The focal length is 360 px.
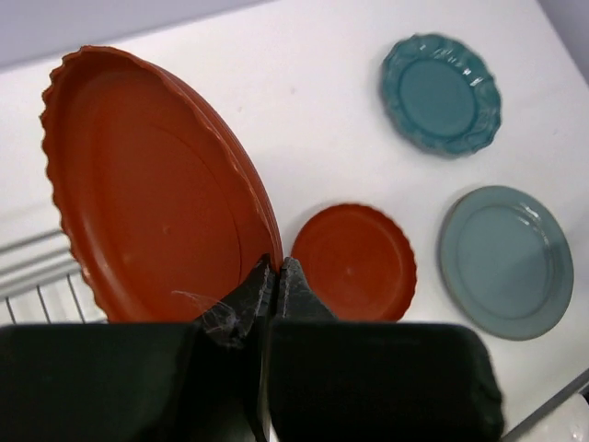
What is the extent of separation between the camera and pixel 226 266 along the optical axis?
0.173m

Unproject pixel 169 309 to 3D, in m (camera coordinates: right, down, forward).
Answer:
(-0.074, 0.050, 0.213)

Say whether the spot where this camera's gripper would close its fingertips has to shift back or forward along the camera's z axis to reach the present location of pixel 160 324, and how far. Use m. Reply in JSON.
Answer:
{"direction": "back", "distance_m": 0.115}

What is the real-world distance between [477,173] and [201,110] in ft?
1.744

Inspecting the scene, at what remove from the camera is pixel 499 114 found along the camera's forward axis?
1.849 ft

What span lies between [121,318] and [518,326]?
52.1cm

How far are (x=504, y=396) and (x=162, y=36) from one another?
67.9 cm

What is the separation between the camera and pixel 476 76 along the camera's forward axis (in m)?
0.580

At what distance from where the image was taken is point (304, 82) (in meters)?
0.521

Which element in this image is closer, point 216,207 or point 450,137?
point 216,207

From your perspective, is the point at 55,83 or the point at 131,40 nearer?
the point at 55,83

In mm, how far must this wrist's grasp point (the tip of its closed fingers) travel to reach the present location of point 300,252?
315

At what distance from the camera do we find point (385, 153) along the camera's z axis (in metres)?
0.526

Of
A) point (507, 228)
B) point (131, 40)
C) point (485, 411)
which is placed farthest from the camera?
point (507, 228)

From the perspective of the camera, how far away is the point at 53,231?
409 millimetres

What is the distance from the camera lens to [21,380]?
3.1 cm

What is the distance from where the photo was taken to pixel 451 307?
50.0 centimetres

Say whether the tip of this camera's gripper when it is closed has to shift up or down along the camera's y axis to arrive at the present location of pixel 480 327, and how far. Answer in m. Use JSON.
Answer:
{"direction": "down", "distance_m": 0.127}

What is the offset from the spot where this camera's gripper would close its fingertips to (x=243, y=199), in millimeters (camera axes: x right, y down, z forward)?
(-15, -27, 3)

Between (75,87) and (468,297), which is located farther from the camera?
(468,297)

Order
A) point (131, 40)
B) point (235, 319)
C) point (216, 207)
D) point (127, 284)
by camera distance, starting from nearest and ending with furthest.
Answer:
point (235, 319) → point (216, 207) → point (127, 284) → point (131, 40)

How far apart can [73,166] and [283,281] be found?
170mm

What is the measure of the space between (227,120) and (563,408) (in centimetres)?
61.1

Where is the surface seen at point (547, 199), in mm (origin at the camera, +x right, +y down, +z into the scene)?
(406, -40, 574)

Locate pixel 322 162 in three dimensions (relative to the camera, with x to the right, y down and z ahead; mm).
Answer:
(39, -86, 502)

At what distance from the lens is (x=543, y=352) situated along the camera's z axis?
1.695ft

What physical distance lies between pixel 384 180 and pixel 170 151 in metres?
0.394
